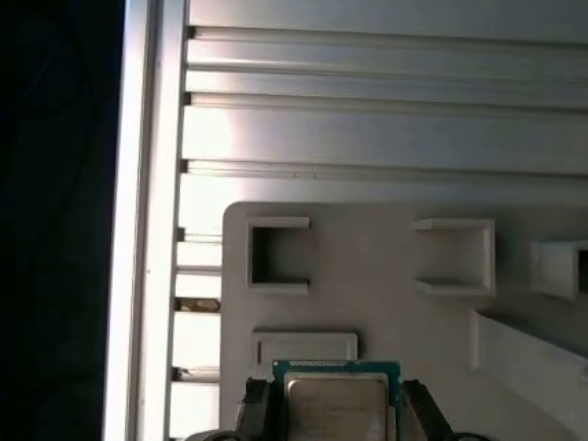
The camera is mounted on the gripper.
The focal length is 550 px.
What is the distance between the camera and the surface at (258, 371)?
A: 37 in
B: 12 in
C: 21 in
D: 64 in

B: 12 in

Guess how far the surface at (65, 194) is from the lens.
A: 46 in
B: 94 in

A: 46 in

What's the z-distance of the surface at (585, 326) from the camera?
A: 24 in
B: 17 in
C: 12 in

C: 12 in

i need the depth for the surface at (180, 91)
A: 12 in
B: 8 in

A: 12 in

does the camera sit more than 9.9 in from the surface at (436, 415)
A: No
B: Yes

A: No

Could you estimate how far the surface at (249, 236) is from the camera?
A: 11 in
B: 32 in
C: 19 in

A: 11 in

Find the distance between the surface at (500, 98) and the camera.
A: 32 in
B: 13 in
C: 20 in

B: 13 in

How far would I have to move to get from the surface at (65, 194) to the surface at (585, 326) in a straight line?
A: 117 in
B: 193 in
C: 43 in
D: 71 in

C: 43 in

